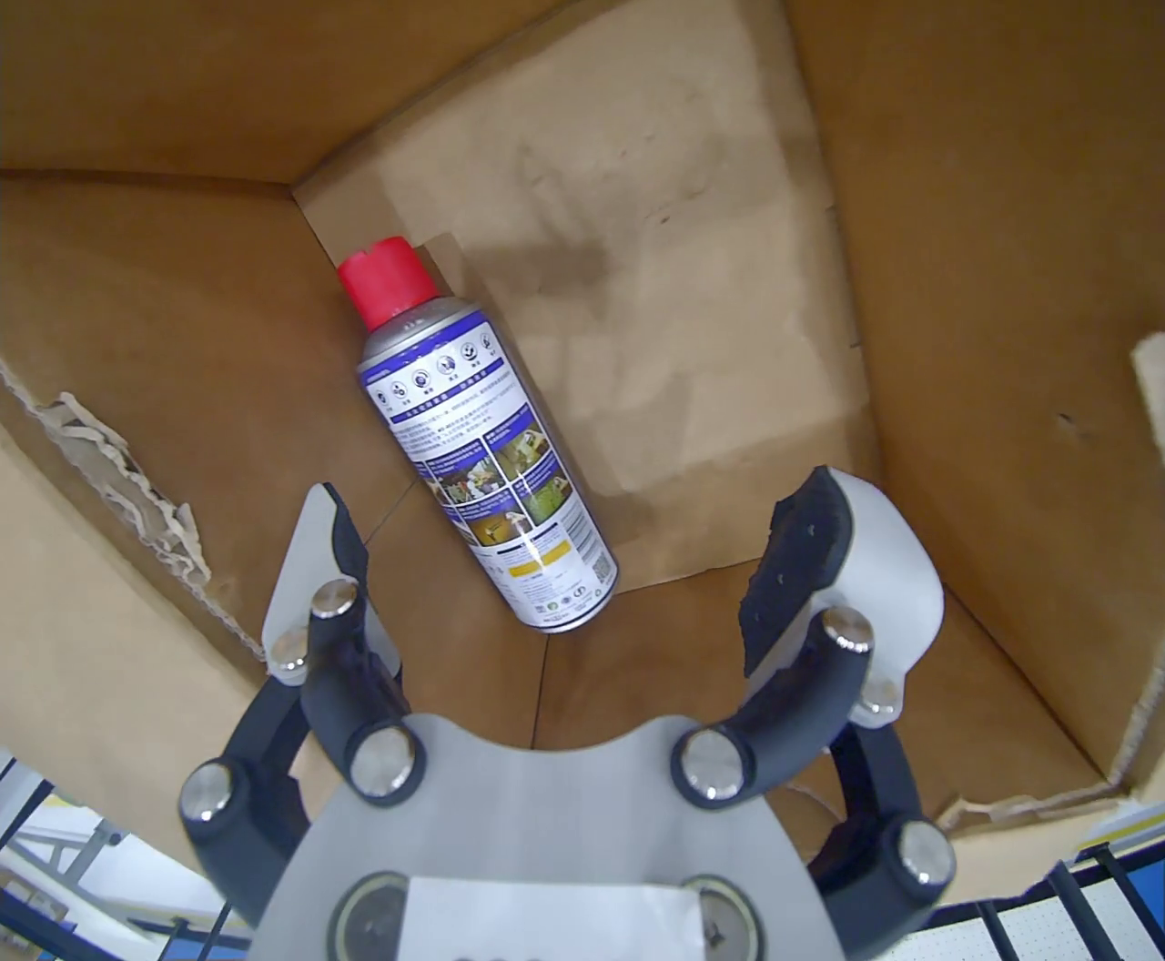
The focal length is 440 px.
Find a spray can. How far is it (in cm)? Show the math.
Location: (482, 454)
Opposite edges: (363, 252), (592, 618)
Span in the image = √((592 - 363)² + (618 - 252)²) = 432 px
Physical span ≈ 19.5 cm
Distance from the camera = focal length × physical span / span in the image = 440 × 19.5 / 432 = 19.9 cm
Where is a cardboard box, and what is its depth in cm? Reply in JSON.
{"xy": [182, 293], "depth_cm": 13.1}
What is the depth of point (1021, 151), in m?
0.083
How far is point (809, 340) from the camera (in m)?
0.208
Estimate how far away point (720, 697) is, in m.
0.206
